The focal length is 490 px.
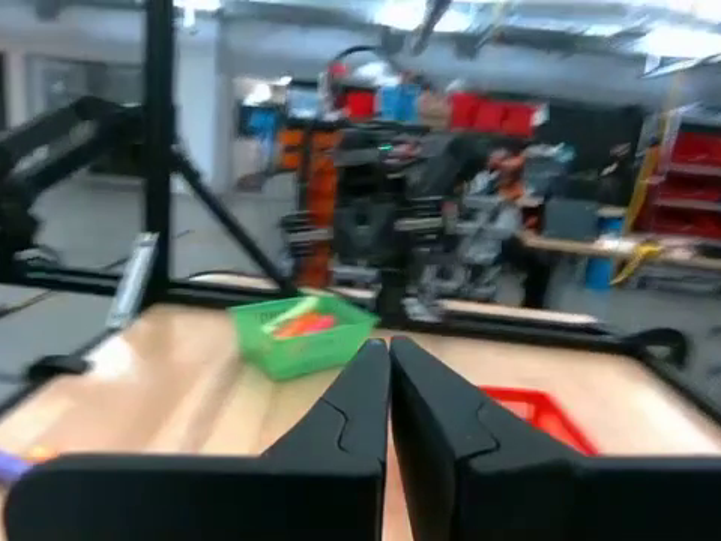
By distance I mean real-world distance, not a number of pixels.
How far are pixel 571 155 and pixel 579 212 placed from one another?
1.94 meters

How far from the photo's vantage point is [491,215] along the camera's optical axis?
2173mm

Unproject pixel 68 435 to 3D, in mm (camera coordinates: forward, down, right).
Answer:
(402, 141, -251)

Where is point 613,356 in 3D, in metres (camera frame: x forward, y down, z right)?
(0.727, 0.126, 0.368)

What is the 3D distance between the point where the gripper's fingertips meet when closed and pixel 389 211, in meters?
0.43

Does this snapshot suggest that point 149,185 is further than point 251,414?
Yes

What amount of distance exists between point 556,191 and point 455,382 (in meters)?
2.23

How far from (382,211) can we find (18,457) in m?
0.39

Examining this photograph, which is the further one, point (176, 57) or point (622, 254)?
point (622, 254)

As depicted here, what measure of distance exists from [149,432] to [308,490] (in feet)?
1.47

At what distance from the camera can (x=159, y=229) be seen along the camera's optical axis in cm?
69.8

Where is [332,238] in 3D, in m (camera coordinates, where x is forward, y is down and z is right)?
(0.539, -0.036, -0.032)

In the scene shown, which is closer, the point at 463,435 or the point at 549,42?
the point at 463,435

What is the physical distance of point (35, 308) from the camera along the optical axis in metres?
2.51

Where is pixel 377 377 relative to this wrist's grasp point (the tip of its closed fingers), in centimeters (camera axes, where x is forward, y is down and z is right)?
(-2.8, -0.1, -0.2)

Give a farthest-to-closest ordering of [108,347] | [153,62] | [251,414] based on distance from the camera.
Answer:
1. [153,62]
2. [108,347]
3. [251,414]

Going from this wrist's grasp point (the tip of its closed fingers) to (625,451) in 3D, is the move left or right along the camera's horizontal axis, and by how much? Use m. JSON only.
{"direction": "right", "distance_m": 0.251}

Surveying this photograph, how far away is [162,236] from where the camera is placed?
2.306 ft

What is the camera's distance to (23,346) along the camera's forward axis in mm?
2094

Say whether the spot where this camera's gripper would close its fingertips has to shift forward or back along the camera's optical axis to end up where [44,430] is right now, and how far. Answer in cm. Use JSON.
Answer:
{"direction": "forward", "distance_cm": 29.3}

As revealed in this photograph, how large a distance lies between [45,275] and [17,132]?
0.22 metres

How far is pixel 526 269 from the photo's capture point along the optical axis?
2501 millimetres

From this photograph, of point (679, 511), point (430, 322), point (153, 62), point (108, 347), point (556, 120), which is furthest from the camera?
point (556, 120)

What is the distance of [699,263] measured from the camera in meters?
2.10

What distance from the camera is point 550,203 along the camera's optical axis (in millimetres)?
2119

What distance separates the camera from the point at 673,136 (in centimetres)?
373.2

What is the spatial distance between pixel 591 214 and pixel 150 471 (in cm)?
230.4
